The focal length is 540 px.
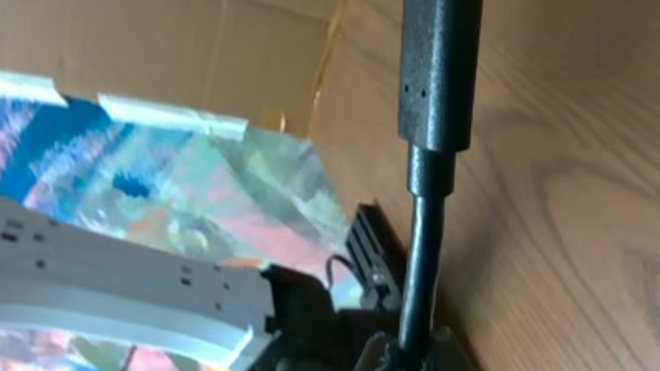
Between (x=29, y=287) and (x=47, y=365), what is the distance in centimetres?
91.7

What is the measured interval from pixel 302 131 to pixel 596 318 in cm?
70.7

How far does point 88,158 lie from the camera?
0.94m

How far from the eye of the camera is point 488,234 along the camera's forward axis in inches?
16.76

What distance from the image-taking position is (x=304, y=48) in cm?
89.5

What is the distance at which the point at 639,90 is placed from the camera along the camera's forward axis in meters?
0.30

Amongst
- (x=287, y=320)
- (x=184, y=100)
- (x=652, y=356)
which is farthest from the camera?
(x=184, y=100)

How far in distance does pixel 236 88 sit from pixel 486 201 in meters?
0.57

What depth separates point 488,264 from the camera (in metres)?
0.42

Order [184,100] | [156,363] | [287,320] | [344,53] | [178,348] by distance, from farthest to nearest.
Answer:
[156,363] > [184,100] > [344,53] > [287,320] > [178,348]

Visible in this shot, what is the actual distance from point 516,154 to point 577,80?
0.08 metres

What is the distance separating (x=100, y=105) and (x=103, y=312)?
612 millimetres

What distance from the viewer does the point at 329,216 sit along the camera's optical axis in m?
1.08

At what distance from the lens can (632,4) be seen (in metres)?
0.31

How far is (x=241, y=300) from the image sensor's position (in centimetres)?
38.7

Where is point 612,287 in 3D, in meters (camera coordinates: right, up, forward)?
(0.168, -0.061, 0.301)

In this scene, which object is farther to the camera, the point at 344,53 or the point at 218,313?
the point at 344,53

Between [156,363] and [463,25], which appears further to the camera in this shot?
[156,363]

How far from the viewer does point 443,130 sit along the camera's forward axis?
0.08 metres

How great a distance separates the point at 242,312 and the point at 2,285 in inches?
5.48

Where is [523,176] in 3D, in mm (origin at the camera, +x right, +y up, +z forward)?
(147, 7, 394)

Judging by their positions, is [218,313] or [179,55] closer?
[218,313]

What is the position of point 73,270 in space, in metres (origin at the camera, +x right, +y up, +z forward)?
(-0.148, -0.050, 0.335)
